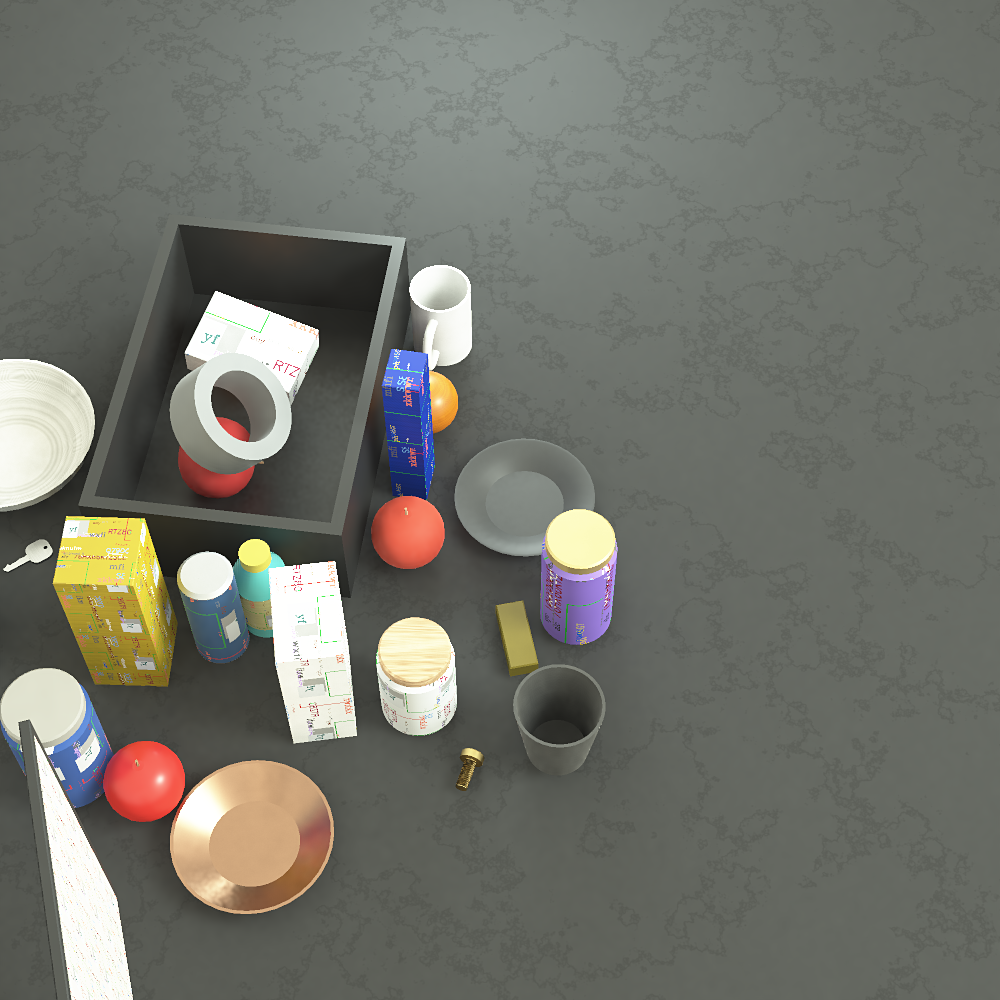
deeper object, the box seen at <254, 340> vs the jar seen at <59, 729> = The box.
measured depth of the bottle = 6 ft.
